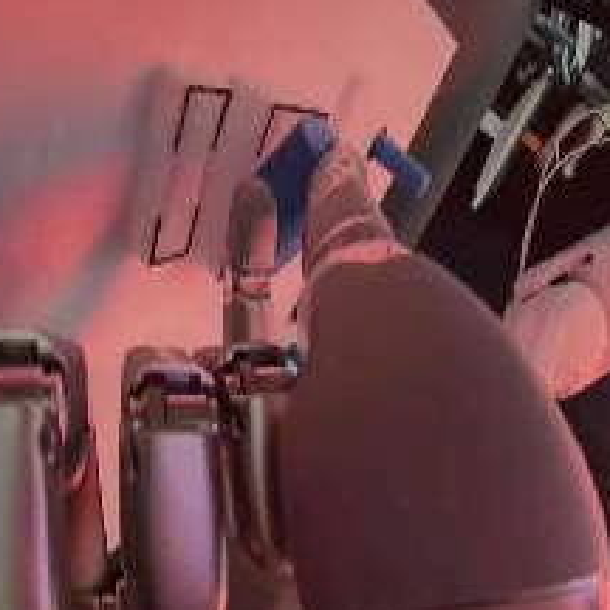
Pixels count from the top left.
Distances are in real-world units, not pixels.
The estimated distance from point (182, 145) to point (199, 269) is 3 inches.
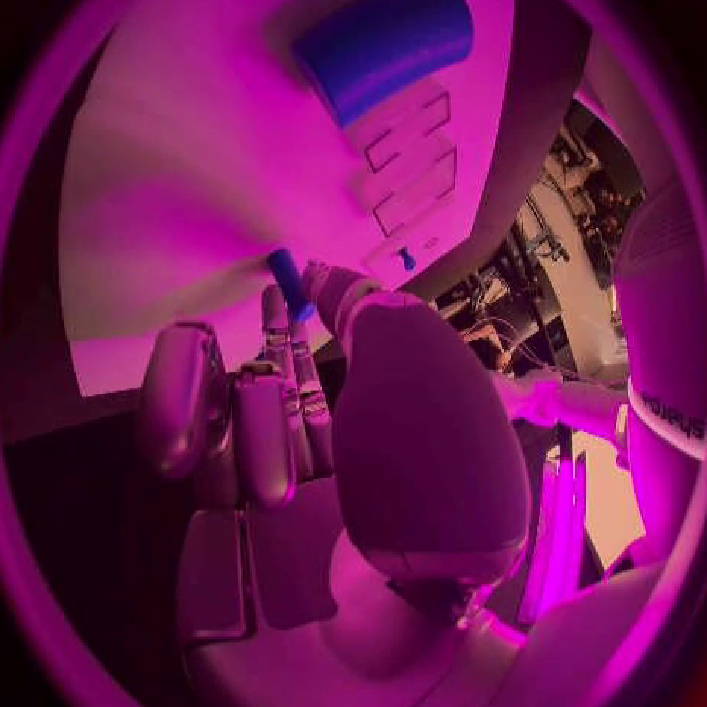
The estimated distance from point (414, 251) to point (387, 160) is 6 inches.
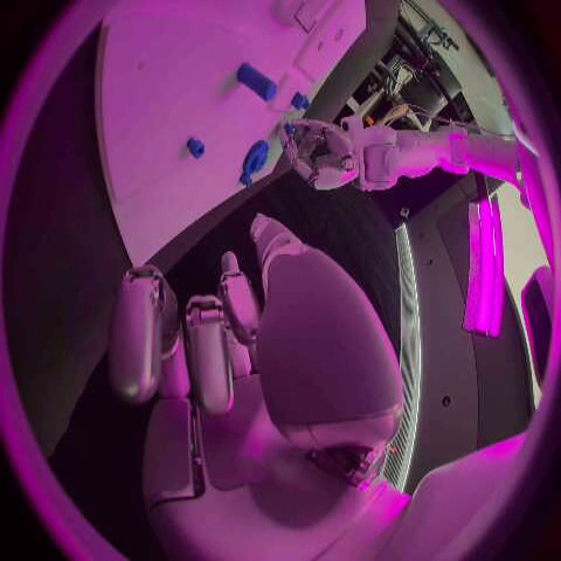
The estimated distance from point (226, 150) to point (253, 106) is 2 inches.
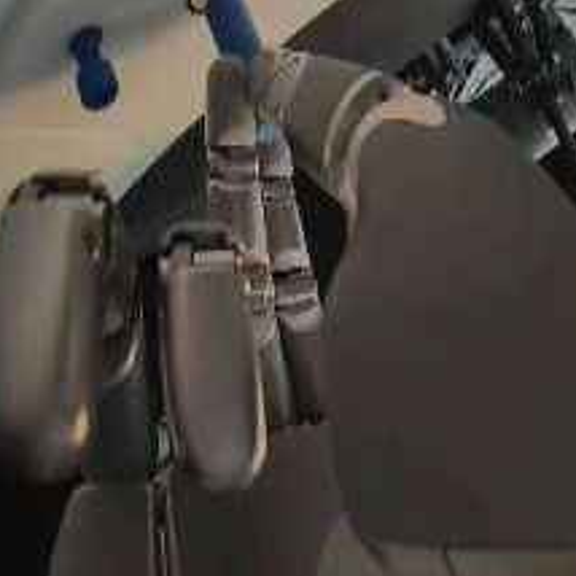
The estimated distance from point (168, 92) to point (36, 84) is 3 inches.
